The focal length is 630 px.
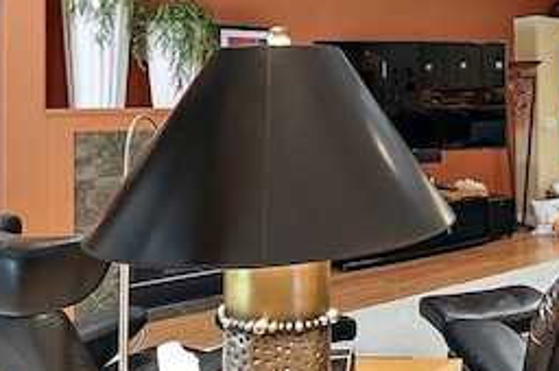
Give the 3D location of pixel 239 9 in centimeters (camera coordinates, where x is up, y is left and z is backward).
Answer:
(144, 31, -523)

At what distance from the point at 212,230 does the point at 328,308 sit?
301 mm

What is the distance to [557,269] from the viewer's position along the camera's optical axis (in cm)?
477

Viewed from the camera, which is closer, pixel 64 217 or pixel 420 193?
pixel 420 193

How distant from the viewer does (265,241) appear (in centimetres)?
86

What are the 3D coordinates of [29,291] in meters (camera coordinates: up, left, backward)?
(-0.24, 0.58, -1.82)

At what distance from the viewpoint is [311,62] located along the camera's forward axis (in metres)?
0.98

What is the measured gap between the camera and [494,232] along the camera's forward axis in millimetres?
5914

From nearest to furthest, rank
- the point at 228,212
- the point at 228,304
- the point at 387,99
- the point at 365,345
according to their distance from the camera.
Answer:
1. the point at 228,212
2. the point at 228,304
3. the point at 365,345
4. the point at 387,99

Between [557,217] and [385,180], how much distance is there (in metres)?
5.74

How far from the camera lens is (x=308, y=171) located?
903 mm

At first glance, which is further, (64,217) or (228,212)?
(64,217)

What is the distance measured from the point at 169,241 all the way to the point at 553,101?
6.37m

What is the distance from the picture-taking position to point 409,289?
15.2ft

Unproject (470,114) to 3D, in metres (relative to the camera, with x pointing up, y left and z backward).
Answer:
(0.65, -1.78, -5.67)

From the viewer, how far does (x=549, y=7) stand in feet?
22.3

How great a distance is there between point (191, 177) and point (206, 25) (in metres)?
3.62

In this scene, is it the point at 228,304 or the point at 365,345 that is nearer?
the point at 228,304

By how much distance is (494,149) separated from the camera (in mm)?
5876

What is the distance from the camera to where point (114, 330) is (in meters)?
2.45

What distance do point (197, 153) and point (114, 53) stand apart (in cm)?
345

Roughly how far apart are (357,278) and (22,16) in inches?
112

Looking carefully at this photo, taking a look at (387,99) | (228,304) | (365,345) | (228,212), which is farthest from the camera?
(387,99)
